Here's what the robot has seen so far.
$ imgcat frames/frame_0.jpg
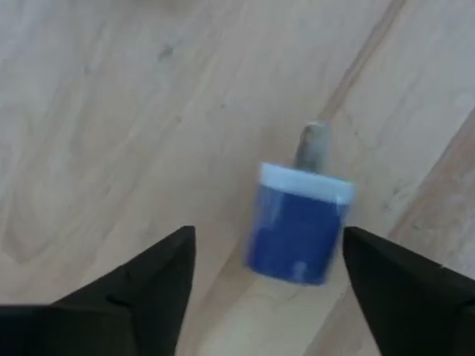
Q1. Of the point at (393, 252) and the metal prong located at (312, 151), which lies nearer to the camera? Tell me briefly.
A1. The point at (393, 252).

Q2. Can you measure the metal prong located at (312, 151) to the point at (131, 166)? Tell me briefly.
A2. About 2.7 in, straight-line.

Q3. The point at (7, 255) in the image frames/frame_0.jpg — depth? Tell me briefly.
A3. Depth: 5.2 in.

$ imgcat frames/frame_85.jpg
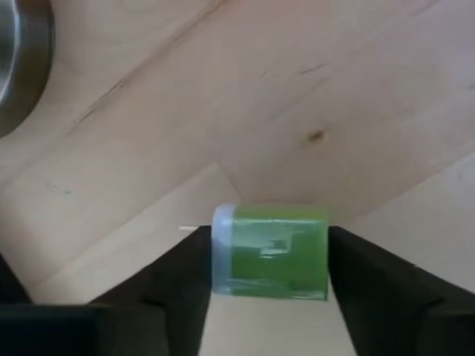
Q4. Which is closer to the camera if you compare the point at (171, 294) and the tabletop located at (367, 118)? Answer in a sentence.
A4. It looks like the point at (171, 294) is nearer.

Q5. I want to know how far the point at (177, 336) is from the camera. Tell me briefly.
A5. Approximately 2.6 in.

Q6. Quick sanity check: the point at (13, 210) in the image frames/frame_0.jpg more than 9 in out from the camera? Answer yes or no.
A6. no

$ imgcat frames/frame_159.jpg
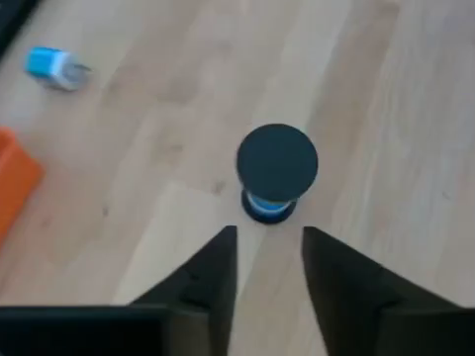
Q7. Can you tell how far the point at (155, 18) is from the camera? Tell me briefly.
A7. Estimated at 12.5 in.

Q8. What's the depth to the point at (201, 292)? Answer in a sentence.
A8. Its depth is about 2.5 in.

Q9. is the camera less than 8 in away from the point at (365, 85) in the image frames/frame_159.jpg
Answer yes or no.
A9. no

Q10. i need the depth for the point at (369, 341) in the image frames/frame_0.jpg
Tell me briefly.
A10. About 4.8 in.

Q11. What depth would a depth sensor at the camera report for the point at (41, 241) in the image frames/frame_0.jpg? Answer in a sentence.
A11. The camera is 5.1 in from the point at (41, 241) in the image frames/frame_0.jpg.

